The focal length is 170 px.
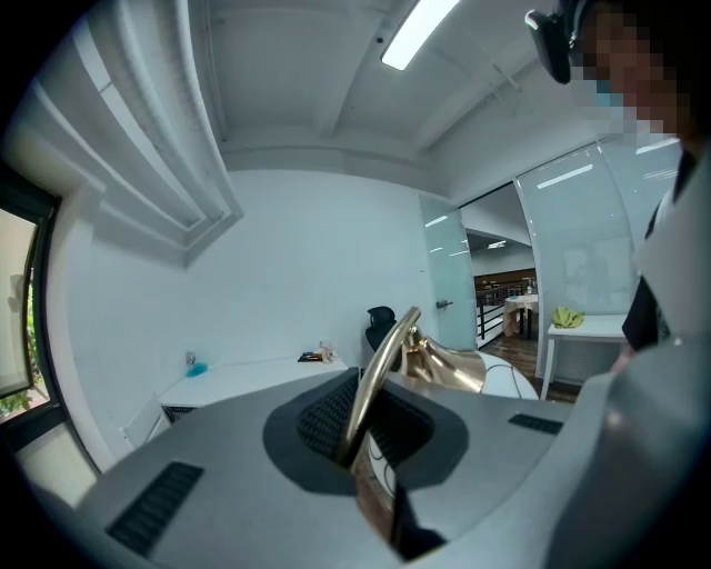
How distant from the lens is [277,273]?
129.6cm

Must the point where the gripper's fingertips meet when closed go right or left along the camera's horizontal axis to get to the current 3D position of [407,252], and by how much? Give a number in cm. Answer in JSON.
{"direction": "right", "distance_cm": 55.2}

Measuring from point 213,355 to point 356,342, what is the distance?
1.233 m

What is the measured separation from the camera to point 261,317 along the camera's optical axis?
1.231m

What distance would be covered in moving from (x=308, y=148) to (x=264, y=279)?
157.9 centimetres

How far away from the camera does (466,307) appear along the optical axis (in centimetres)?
201.4

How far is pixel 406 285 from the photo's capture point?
1746 mm

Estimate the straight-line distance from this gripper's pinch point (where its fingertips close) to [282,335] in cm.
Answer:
136.8

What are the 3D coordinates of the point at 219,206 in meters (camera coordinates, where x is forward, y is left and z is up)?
(1.068, 1.112, 0.640)

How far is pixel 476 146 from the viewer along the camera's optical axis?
1.667m

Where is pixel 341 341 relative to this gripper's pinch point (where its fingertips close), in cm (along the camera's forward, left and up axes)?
(134.5, 13.8, -46.1)

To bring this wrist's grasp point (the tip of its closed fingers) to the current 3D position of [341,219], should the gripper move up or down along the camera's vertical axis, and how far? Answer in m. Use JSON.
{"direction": "up", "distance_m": 0.672}

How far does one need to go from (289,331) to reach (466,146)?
3304mm

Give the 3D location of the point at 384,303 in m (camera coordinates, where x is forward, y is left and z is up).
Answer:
(1.637, -0.285, -0.193)

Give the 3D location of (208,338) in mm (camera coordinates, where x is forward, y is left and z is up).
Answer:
(1050, 1182, -432)

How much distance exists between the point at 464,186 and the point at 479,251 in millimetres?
2487

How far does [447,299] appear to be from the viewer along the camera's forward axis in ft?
6.226

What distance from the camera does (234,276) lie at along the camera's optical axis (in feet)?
3.841

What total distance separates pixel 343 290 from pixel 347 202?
2.849ft

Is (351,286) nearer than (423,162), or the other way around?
(351,286)

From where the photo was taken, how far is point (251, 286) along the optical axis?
47.89 inches

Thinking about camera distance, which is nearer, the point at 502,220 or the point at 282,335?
the point at 282,335

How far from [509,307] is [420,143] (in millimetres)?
3260

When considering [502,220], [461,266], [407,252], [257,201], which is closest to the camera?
[257,201]

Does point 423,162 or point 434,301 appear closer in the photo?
point 434,301

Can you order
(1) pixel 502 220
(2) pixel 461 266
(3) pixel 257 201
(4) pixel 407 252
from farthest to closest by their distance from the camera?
(1) pixel 502 220
(2) pixel 461 266
(4) pixel 407 252
(3) pixel 257 201

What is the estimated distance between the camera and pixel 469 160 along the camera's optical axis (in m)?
1.837
